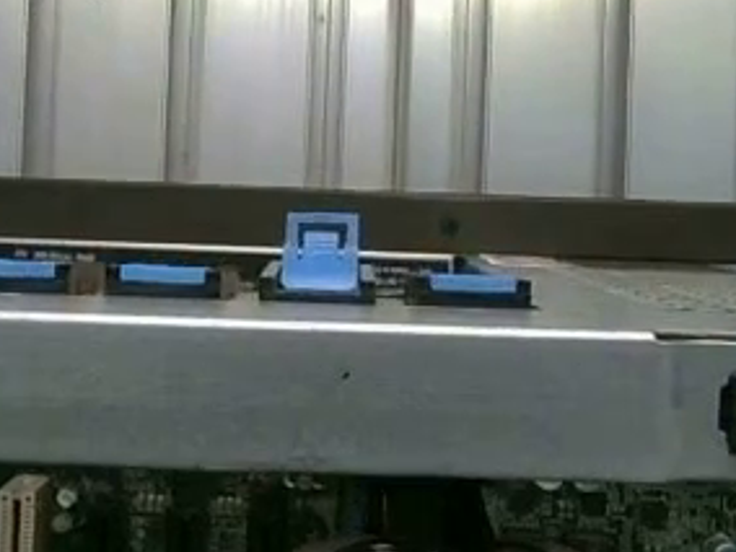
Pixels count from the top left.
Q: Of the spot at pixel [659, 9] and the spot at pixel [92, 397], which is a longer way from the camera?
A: Farther: the spot at pixel [659, 9]
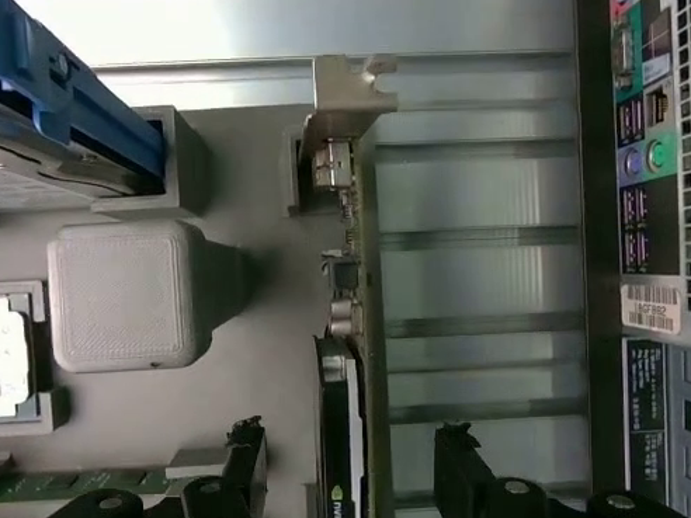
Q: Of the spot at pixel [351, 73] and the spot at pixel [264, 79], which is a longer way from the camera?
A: Farther: the spot at pixel [264, 79]
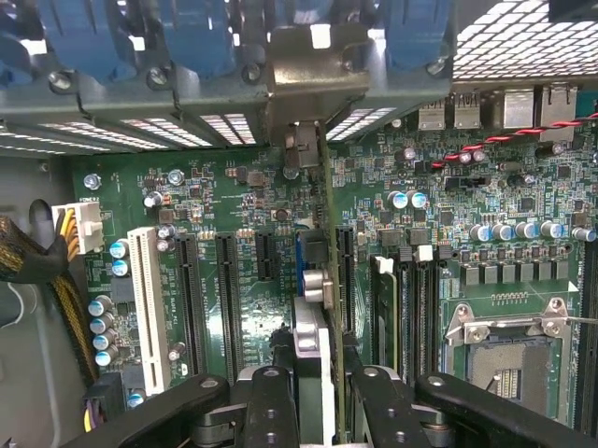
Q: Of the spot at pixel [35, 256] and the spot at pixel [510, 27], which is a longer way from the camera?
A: Farther: the spot at pixel [35, 256]
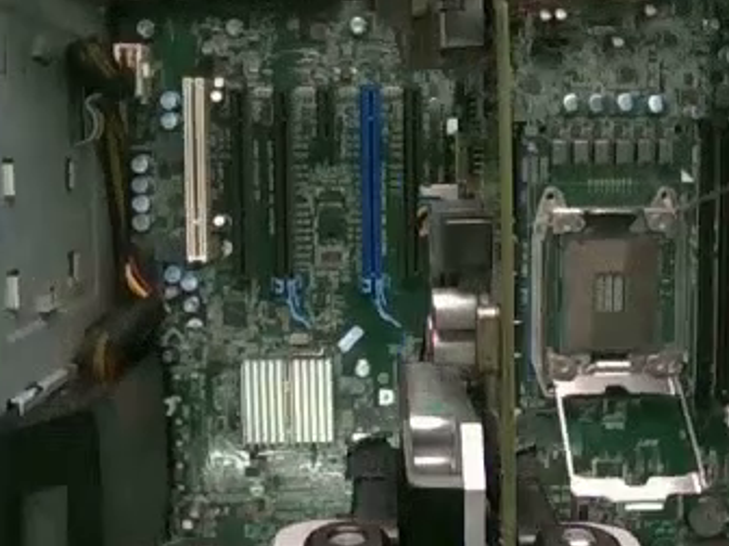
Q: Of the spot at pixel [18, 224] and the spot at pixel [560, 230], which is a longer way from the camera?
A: Farther: the spot at pixel [560, 230]
